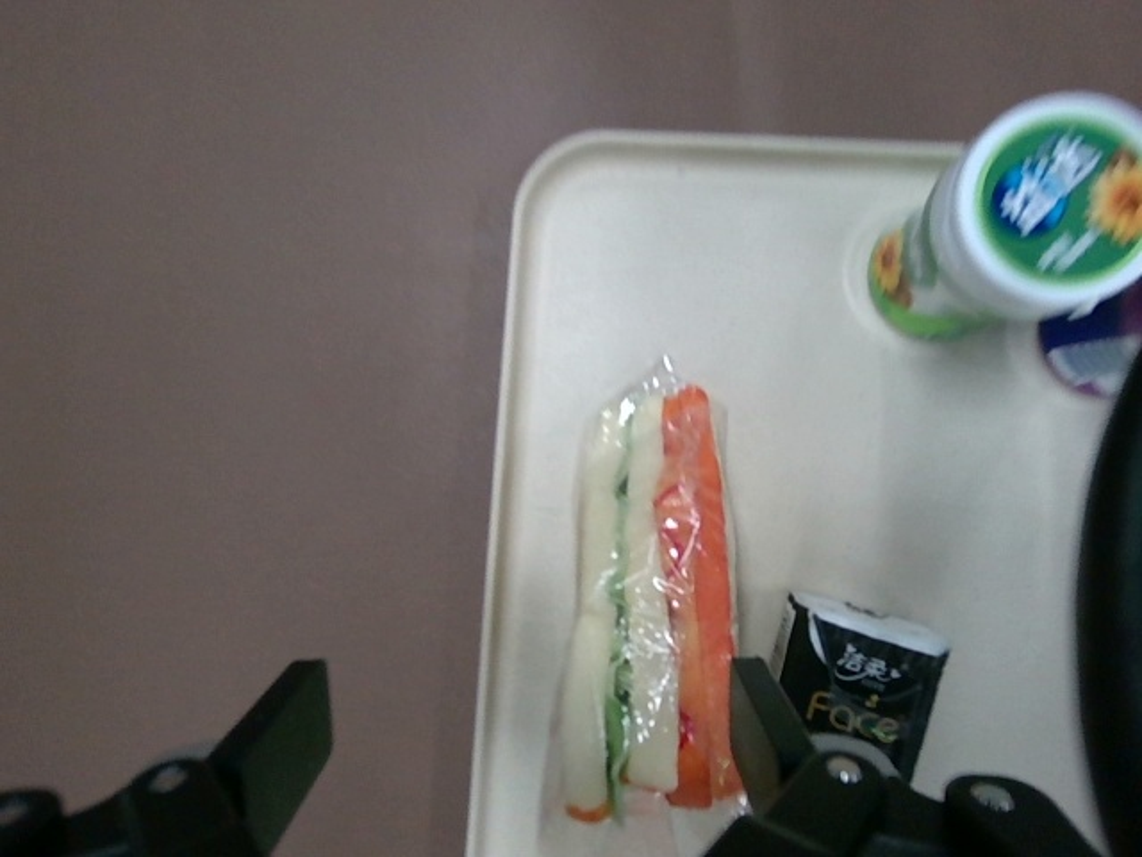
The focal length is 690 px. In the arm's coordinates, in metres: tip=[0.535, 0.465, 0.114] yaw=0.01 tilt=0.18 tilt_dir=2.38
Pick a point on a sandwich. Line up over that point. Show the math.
Sandwich: at (652, 591)
Going straight down, the gripper lands at: (572, 601)
Offset right in the image ≈ 0.024 m
Offset up in the image ≈ 0.004 m
Image right, in the arm's axes = (cos(yaw), sin(yaw)) = (cos(0.01), sin(0.01)) = (1.000, 0.010)
Image up, in the arm's axes = (-sin(yaw), cos(yaw)) = (-0.010, 1.000)
Move = offset right × image right + offset up × image up = 0.024 × (1.000, 0.010) + 0.004 × (-0.010, 1.000) = (0.024, 0.004) m
New position = tip + move = (0.535, 0.465) + (0.024, 0.004) = (0.559, 0.469) m
Length of the move = √(0.024² + 0.004²) = 0.024 m
Already lined up (within 0.02 m)? 0.024 ≥ 0.02, so no
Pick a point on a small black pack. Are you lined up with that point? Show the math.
Small black pack: at (860, 675)
Going straight down, the gripper lands at: (572, 601)
Offset right in the image ≈ 0.093 m
Offset up in the image ≈ -0.032 m
Image right, in the arm's axes = (cos(yaw), sin(yaw)) = (cos(0.01), sin(0.01)) = (1.000, 0.010)
Image up, in the arm's axes = (-sin(yaw), cos(yaw)) = (-0.010, 1.000)
Move = offset right × image right + offset up × image up = 0.093 × (1.000, 0.010) + (-0.032) × (-0.010, 1.000) = (0.093, -0.031) m
New position = tip + move = (0.535, 0.465) + (0.093, -0.031) = (0.628, 0.434) m
Length of the move = √(0.093² + (-0.031)²) = 0.098 m
Lined up (within 0.02 m)? 0.098 ≥ 0.02, so no
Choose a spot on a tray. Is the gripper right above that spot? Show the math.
Tray: at (786, 431)
Going straight down, the gripper lands at: (572, 601)
Offset right in the image ≈ 0.075 m
Offset up in the image ≈ 0.050 m
Image right, in the arm's axes = (cos(yaw), sin(yaw)) = (cos(0.01), sin(0.01)) = (1.000, 0.010)
Image up, in the arm's axes = (-sin(yaw), cos(yaw)) = (-0.010, 1.000)
Move = offset right × image right + offset up × image up = 0.075 × (1.000, 0.010) + 0.050 × (-0.010, 1.000) = (0.074, 0.051) m
New position = tip + move = (0.535, 0.465) + (0.074, 0.051) = (0.609, 0.516) m
Length of the move = √(0.074² + 0.051²) = 0.090 m
Lined up (within 0.02 m)? 0.090 ≥ 0.02, so no
